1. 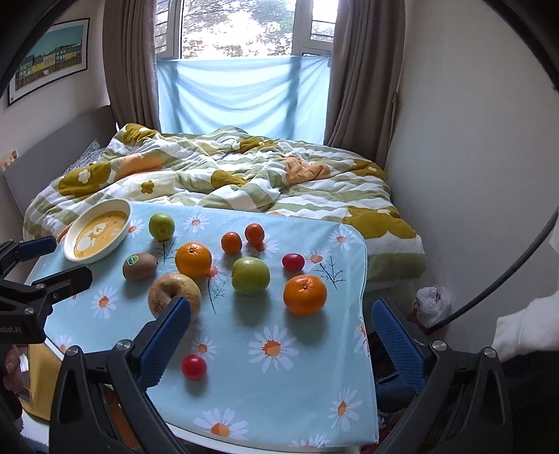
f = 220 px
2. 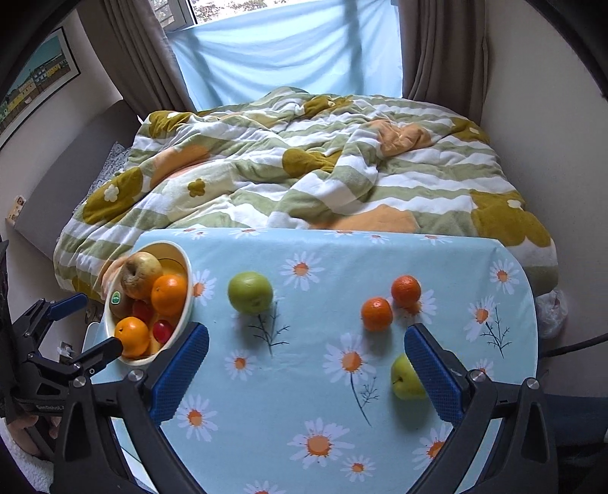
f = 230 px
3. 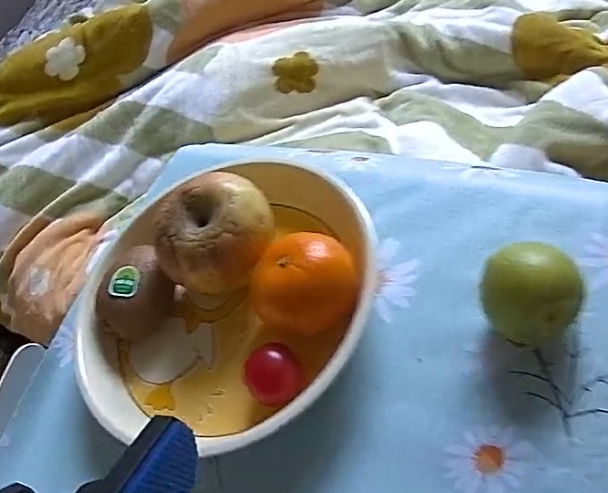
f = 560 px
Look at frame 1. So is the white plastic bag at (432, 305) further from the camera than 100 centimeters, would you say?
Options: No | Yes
No
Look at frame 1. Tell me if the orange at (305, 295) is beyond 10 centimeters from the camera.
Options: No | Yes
Yes
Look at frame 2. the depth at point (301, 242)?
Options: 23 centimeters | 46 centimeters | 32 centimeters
32 centimeters
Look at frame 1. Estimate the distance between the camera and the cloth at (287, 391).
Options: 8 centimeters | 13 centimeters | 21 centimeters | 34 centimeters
21 centimeters
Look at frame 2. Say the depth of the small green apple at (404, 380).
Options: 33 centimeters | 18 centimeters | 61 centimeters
18 centimeters
